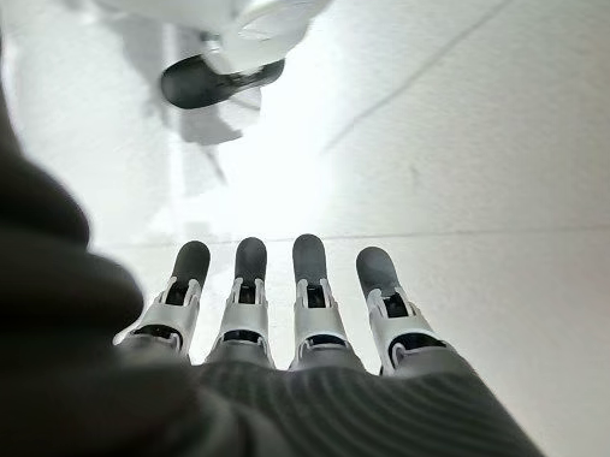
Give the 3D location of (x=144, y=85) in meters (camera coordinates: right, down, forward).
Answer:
(-0.218, -0.196, 0.476)

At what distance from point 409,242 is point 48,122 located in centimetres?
54.8

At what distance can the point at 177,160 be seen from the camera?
19.71 inches

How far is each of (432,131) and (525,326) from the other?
1.140 feet

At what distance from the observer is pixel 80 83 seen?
0.459 meters

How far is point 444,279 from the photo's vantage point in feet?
1.938

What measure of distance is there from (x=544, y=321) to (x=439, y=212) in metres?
0.256

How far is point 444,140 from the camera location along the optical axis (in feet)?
1.798

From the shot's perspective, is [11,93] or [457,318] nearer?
[11,93]

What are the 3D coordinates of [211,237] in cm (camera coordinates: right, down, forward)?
(-14.2, 1.3, 52.8)

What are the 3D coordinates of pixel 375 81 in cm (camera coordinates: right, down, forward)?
(9.2, -19.8, 52.2)

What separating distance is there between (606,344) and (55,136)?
2.995 ft

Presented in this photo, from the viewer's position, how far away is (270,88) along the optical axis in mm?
504

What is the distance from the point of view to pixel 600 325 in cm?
64.0

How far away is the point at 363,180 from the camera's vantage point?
1.789 feet

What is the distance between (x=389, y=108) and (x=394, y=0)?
0.131 meters

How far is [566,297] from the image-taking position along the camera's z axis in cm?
62.2

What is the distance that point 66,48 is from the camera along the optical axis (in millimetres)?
449

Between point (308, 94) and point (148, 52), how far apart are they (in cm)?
22.2
